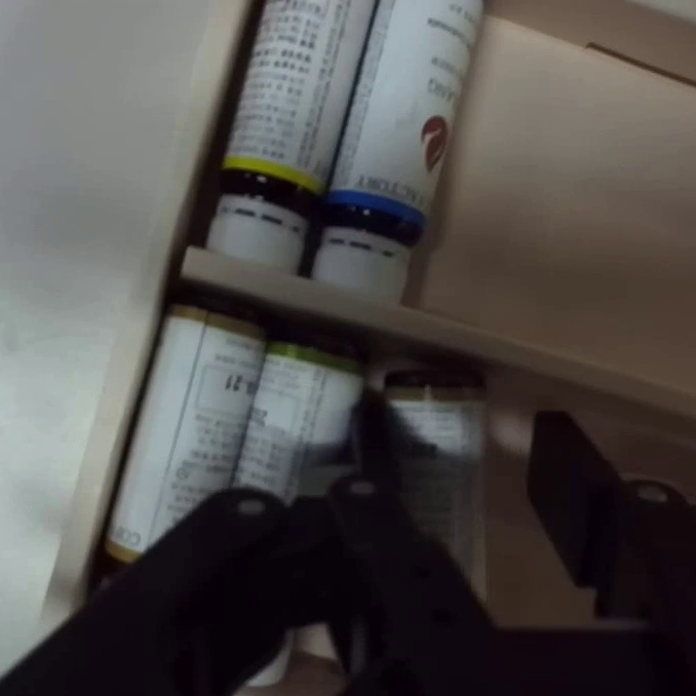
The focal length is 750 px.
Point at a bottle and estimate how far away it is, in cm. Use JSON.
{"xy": [371, 206], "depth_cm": 15.6}
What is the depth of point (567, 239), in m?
0.19
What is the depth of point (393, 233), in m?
0.16
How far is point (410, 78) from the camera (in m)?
0.16
